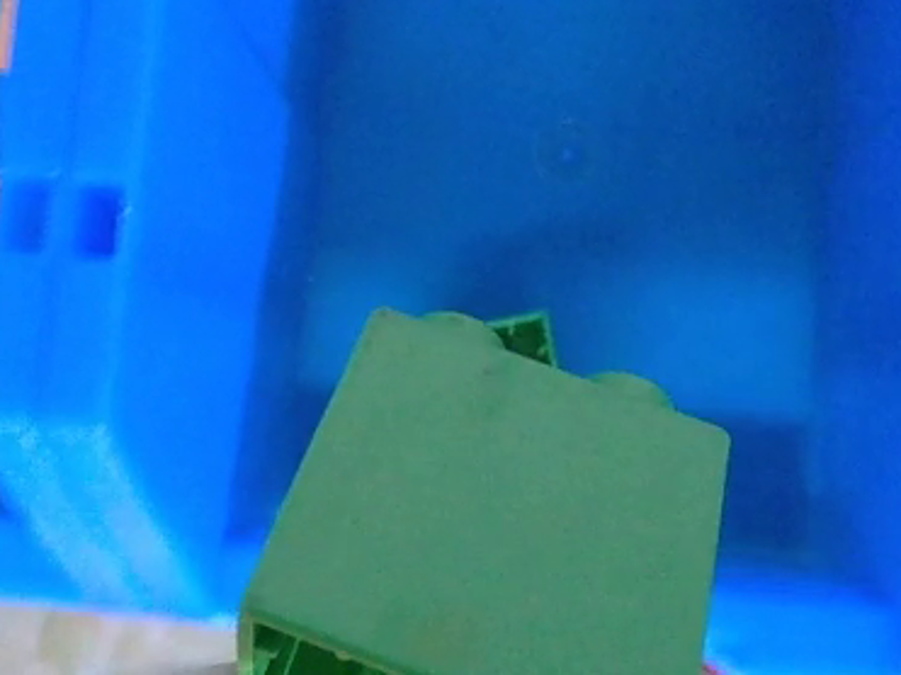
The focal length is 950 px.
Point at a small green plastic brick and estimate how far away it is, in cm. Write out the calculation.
Location: (472, 620)
Opposite edges: (284, 506), (699, 650)
Size in the image = √((699 − 284)² + (650 − 506)²) = 439 px
Real size ≈ 3.2 cm
Depth = focal length × real size / size in the image = 950 × 3.2 / 439 = 6.9 cm
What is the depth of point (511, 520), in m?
0.073
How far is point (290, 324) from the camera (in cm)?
22.4
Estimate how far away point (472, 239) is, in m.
0.240
